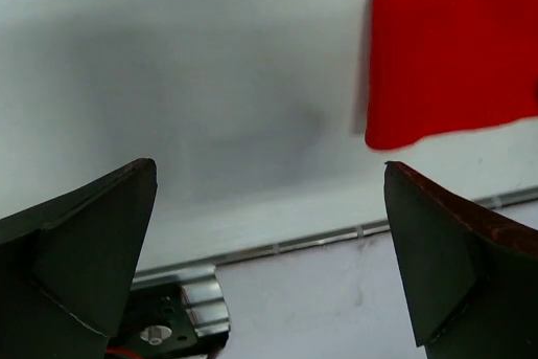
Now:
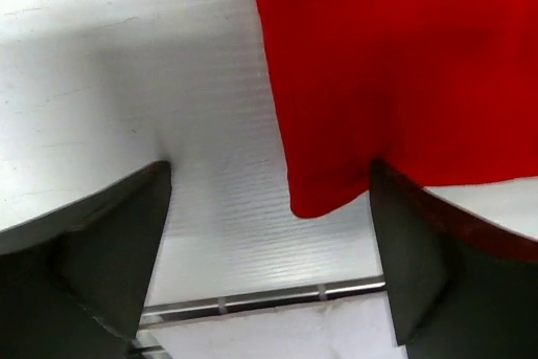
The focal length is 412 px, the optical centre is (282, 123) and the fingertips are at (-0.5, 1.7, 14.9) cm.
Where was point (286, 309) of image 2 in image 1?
[332, 247]
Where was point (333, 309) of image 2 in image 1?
[370, 246]
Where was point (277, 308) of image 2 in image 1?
[324, 246]
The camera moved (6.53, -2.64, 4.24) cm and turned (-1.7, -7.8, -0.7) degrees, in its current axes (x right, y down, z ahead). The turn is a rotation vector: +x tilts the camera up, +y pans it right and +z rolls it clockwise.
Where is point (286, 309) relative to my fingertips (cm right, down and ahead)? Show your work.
Same point in image 1: (332, 247)
Lens distortion: small
With the camera's turn undone = (332, 247) rotated by (1.7, 7.8, 0.7) degrees = (388, 238)
Disparity in x = 388 - 286 = 102 px
Pixels from centre = 388 - 282 = 106 px
Depth = (focal length * move right - pixels from centre * move ahead) / disparity = (412 * 6.53 - 106 * 4.24) / 102 = (2690.36 - 449.44) / 102 = 2240.92 / 102 = 22.0 cm
Right of the camera = (x - centre x) * depth / focal length = (286 - 282) * 22.0 / 412 = 0.2 cm
Down from the camera = (y - centre y) * depth / focal length = (309 - 123) * 22.0 / 412 = 9.9 cm
Offset = (right, down, depth) - fingertips = (0.2, 9.9, 22.0) - (-0.5, 1.7, 14.9) = (0.7, 8.2, 7.1) cm
Between the fingers? no
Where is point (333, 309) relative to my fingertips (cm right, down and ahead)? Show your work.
Same point in image 1: (370, 246)
Lens distortion: small
With the camera's turn undone = (370, 246) rotated by (1.7, 7.8, 0.7) degrees = (428, 239)
Disparity in x = 428 - 333 = 95 px
Pixels from centre = 428 - 282 = 146 px
Depth = (focal length * move right - pixels from centre * move ahead) / disparity = (412 * 6.53 - 146 * 4.24) / 95 = (2690.36 - 619.04) / 95 = 2071.32 / 95 = 21.8 cm
Right of the camera = (x - centre x) * depth / focal length = (333 - 282) * 21.8 / 412 = 2.7 cm
Down from the camera = (y - centre y) * depth / focal length = (309 - 123) * 21.8 / 412 = 9.8 cm
Offset = (right, down, depth) - fingertips = (2.7, 9.8, 21.8) - (-0.5, 1.7, 14.9) = (3.2, 8.1, 6.9) cm
Between the fingers? no
